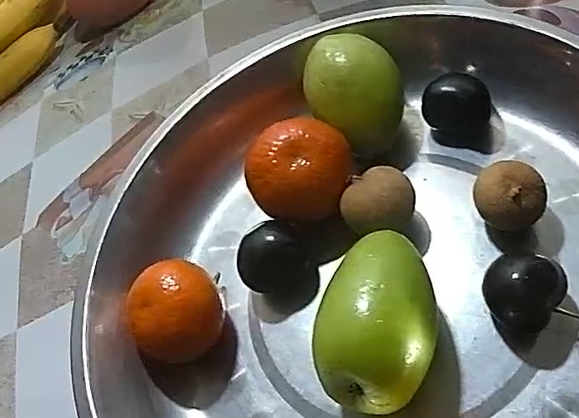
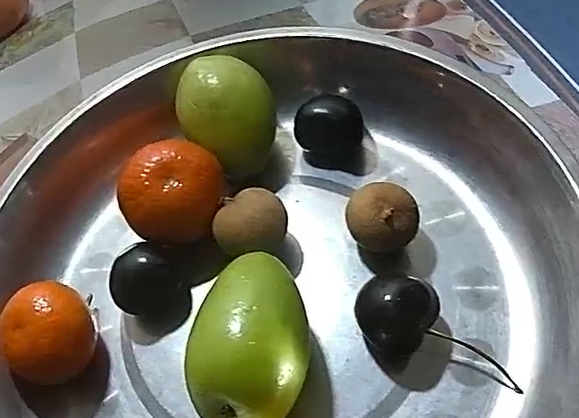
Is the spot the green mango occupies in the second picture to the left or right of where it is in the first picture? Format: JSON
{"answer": "left"}
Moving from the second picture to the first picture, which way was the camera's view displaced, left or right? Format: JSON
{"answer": "left"}
